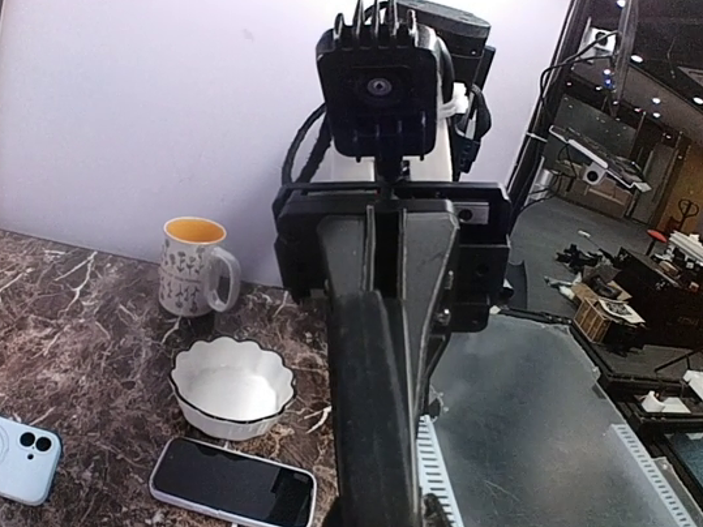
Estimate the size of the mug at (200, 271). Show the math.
True size ≈ 13.6 cm
Endpoints: (200, 218), (200, 315)
Size in the image = 315 − 218 = 97 px
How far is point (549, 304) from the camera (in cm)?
321.5
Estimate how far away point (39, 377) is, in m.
0.394
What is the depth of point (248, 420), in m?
0.409
